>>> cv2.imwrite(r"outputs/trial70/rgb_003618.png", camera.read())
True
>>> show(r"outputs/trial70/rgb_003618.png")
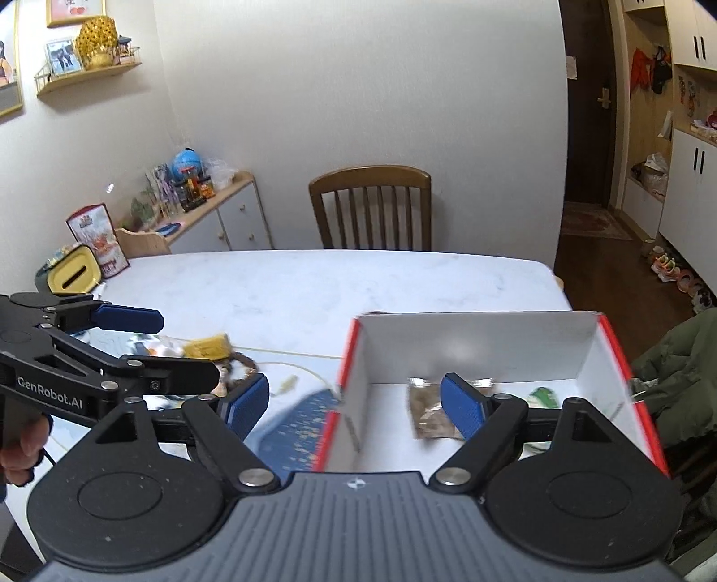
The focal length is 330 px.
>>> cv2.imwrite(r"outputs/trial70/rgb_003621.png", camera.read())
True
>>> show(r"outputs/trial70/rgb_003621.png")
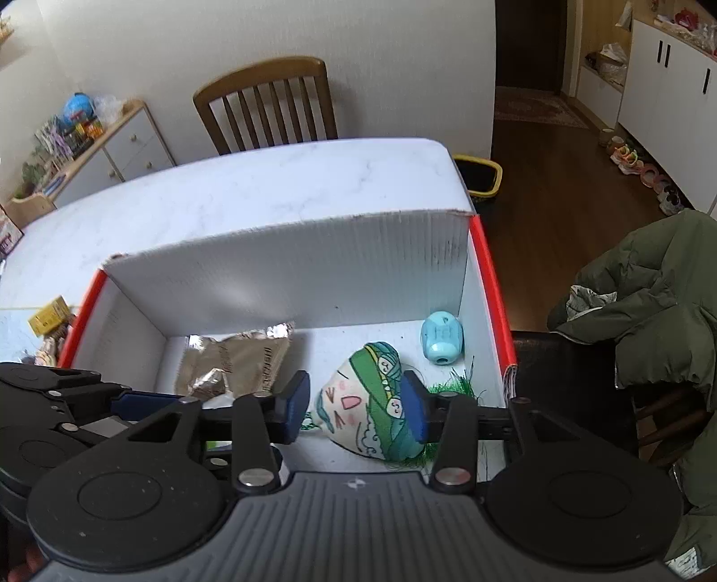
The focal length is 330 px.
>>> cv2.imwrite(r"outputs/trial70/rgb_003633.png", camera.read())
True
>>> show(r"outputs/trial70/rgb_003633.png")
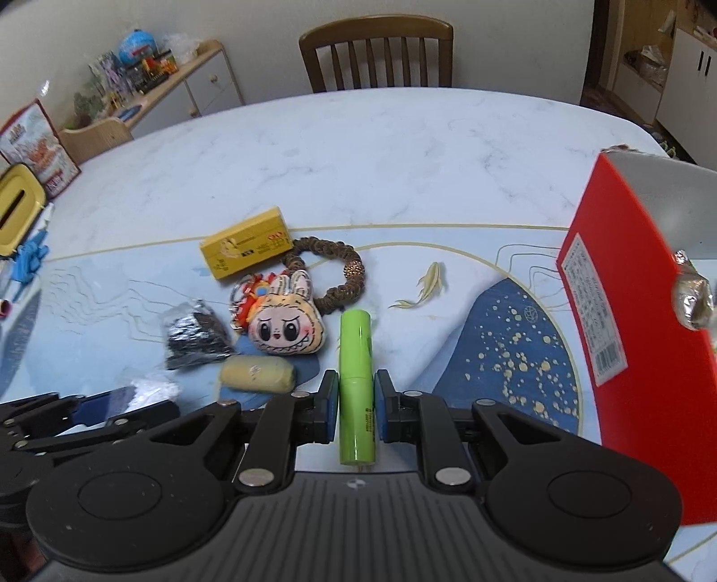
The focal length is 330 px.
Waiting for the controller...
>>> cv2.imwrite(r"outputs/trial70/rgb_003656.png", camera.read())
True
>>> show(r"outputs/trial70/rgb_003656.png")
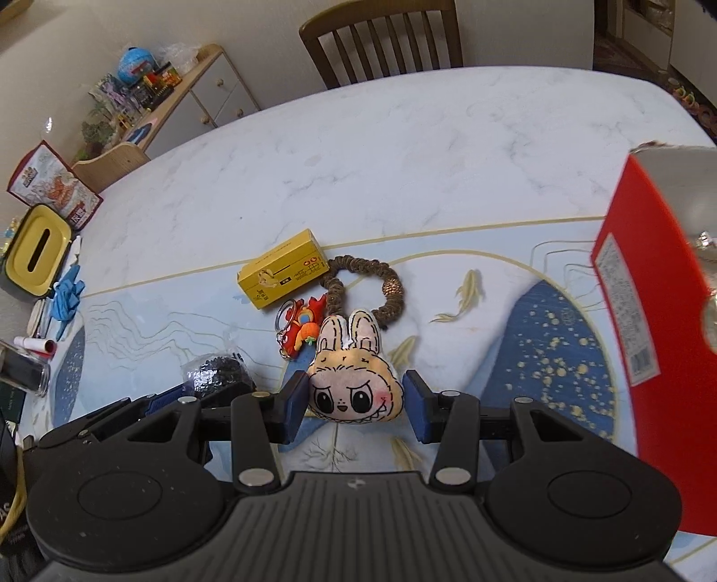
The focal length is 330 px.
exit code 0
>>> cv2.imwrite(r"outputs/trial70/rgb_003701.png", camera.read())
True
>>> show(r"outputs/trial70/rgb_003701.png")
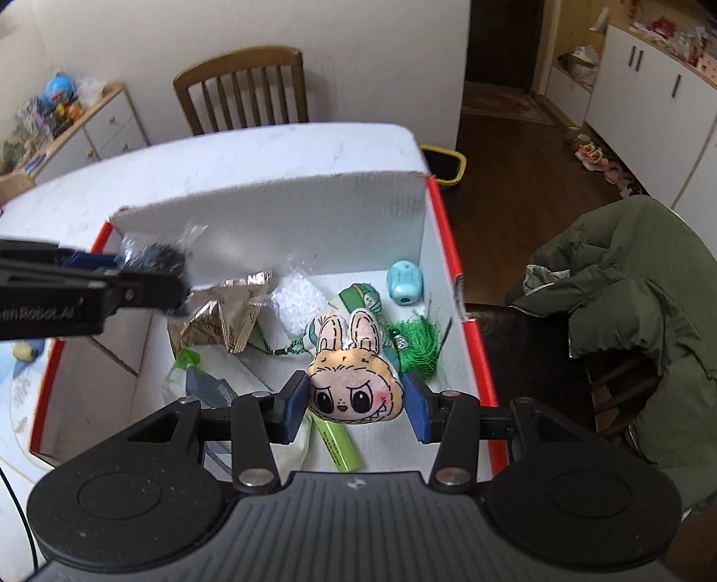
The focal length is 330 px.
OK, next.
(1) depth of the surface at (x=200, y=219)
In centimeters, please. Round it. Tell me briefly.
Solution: Close to 24 cm.
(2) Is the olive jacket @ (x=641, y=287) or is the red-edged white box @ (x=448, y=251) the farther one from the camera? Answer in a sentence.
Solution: My answer is the olive jacket.
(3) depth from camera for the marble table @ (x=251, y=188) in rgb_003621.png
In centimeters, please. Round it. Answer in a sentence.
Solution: That's 41 cm.
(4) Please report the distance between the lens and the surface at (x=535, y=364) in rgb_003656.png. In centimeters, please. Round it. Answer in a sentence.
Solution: That's 20 cm.
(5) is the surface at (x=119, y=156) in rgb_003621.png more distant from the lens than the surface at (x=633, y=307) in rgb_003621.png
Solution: yes
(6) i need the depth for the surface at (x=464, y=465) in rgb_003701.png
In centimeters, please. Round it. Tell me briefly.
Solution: 6 cm, roughly.
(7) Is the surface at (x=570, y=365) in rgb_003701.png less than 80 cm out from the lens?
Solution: yes
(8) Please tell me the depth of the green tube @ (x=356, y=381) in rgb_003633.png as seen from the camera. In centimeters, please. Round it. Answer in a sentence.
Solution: Its depth is about 14 cm.
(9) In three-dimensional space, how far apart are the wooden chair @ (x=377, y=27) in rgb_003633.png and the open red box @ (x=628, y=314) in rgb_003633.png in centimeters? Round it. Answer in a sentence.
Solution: That's roughly 98 cm.
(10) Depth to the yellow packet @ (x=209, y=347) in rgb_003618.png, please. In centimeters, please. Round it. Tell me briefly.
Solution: About 46 cm.
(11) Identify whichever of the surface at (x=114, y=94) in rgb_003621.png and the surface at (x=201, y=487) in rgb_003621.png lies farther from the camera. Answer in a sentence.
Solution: The surface at (x=114, y=94) in rgb_003621.png, it's more distant.
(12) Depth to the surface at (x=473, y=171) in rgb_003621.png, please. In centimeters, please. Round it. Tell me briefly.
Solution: About 112 cm from the camera.
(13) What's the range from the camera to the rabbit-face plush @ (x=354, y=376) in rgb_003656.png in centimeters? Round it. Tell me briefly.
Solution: Estimated at 13 cm.
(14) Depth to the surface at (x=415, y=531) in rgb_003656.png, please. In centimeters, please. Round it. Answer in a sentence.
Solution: That's 4 cm.
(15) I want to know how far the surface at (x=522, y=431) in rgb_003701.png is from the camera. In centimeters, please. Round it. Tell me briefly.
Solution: About 7 cm.
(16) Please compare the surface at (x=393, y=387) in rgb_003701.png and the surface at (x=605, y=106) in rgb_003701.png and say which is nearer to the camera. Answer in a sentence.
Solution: The surface at (x=393, y=387) in rgb_003701.png is the nearer one.
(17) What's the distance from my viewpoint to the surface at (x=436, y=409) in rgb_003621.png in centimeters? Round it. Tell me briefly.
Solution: About 10 cm from the camera.
